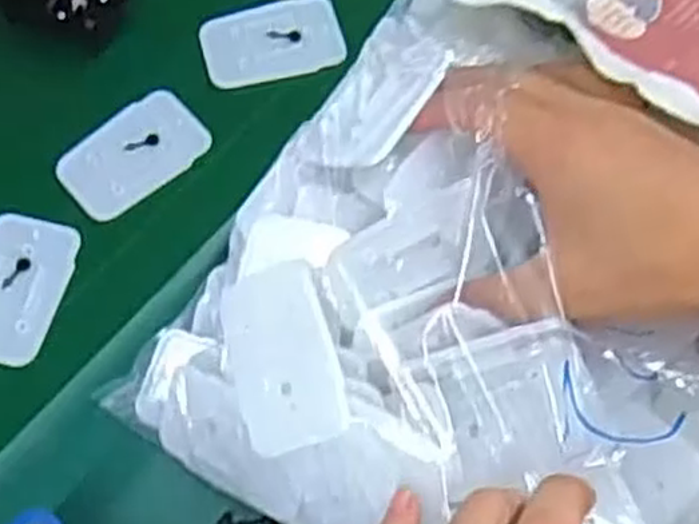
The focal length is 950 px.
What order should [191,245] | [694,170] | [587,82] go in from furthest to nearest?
1. [191,245]
2. [587,82]
3. [694,170]

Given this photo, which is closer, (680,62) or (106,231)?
(680,62)

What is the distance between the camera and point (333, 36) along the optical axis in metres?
0.484

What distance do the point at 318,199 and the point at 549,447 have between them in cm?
12.9

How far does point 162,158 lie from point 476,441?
21.0 centimetres

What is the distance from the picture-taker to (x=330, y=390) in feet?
1.151

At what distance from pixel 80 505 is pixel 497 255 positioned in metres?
0.198

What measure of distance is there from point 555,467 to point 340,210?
0.126 meters

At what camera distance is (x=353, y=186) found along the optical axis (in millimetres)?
376

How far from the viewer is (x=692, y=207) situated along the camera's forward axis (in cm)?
33.1

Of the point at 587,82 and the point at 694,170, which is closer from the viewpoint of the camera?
the point at 694,170

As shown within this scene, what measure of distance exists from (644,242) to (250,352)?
0.149m

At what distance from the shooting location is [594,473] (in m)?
0.335

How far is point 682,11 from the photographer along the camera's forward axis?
43.7 cm

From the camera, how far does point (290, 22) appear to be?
0.486m

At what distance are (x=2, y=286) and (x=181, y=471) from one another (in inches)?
4.78

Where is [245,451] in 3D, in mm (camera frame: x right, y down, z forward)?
(-40, 73, 363)

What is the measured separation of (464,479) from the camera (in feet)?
1.118

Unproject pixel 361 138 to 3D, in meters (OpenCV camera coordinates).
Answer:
(0.005, -0.050, 0.384)

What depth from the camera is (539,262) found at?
34.0 centimetres

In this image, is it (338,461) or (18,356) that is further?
(18,356)

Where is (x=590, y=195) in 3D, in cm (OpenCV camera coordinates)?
(8.5, -2.3, 34.2)

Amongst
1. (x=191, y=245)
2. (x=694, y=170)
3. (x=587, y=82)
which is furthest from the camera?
(x=191, y=245)
